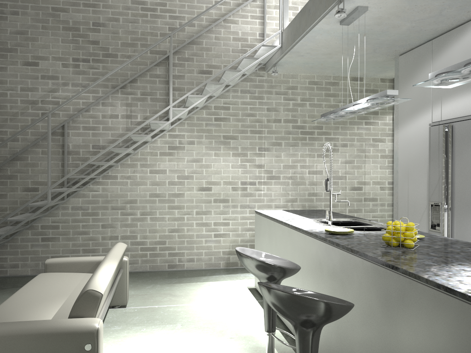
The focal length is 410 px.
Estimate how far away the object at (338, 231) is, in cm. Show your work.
Endpoints: (325, 231), (354, 231)
Actual span: about 22.1 cm
Span in pixels = 354 - 325 = 29 px
Depth = focal length * actual span / span in pixels = 410 * 22.1 / 29 = 312.4 cm
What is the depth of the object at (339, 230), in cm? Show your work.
Endpoints: (324, 230), (354, 231)
Actual span: about 22.3 cm
Span in pixels = sqrt((354 - 324)^2 + (231 - 230)^2) = 30 px
Depth = focal length * actual span / span in pixels = 410 * 22.3 / 30 = 304.8 cm
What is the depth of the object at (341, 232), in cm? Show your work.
Endpoints: (325, 231), (353, 233)
Actual span: about 21.4 cm
Span in pixels = sqrt((353 - 325)^2 + (233 - 231)^2) = 28 px
Depth = focal length * actual span / span in pixels = 410 * 21.4 / 28 = 313.4 cm
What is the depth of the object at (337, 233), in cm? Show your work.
Endpoints: (325, 232), (353, 233)
Actual span: about 20.9 cm
Span in pixels = sqrt((353 - 325)^2 + (233 - 232)^2) = 28 px
Depth = focal length * actual span / span in pixels = 410 * 20.9 / 28 = 306.0 cm
